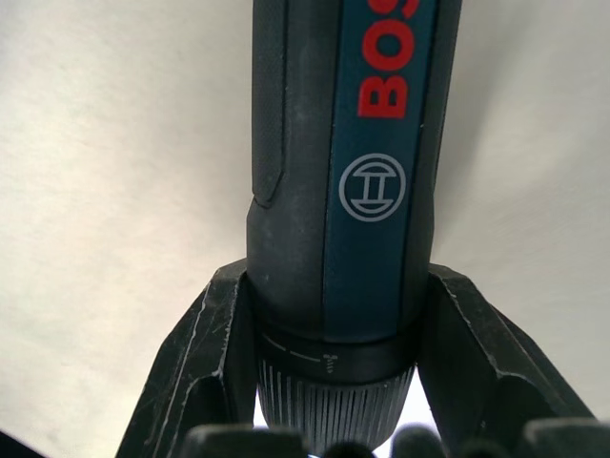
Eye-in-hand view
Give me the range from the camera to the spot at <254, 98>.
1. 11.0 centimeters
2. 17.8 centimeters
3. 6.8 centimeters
3
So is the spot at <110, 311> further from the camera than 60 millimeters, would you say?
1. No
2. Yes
2
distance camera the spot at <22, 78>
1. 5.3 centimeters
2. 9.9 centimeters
2
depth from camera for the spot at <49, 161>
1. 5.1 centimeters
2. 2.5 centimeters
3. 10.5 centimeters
3
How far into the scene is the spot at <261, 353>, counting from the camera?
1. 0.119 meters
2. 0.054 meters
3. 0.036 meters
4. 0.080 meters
4
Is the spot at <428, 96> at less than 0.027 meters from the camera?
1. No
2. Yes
1
